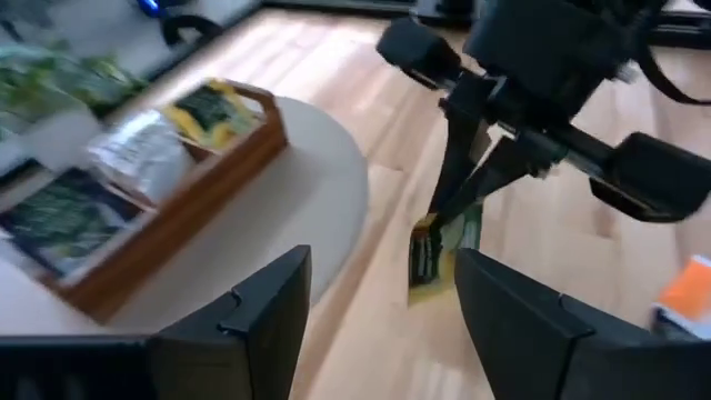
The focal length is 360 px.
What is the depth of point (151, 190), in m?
0.302
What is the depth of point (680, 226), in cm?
29.1
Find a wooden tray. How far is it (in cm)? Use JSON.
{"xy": [97, 289], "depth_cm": 26.0}
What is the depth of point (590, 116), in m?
0.397
